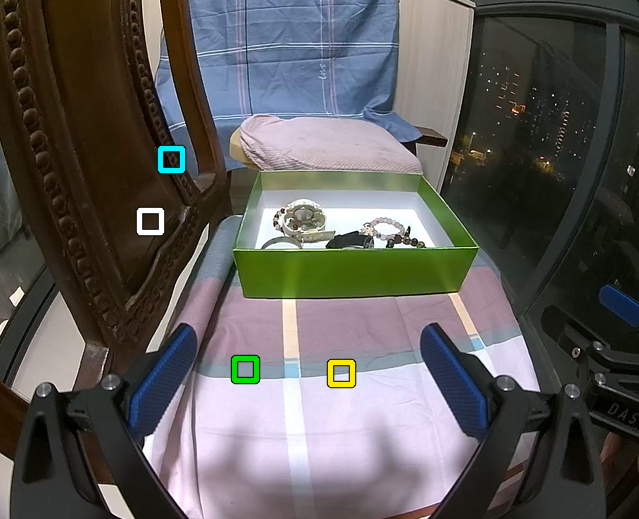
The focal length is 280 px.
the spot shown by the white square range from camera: 20.7 centimetres.
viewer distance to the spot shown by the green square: 24.1 centimetres.
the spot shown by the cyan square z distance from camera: 23.5 centimetres.
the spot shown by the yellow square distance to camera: 24.5 centimetres.
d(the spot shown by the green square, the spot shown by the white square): 16.2 centimetres.
